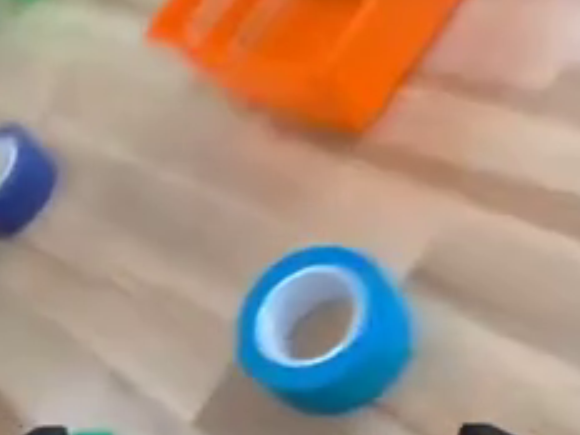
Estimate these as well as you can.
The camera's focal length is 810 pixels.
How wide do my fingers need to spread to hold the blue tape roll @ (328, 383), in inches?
It's about 2.5 in across.
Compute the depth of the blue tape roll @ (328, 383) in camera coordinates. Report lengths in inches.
It's 11.3 in away.
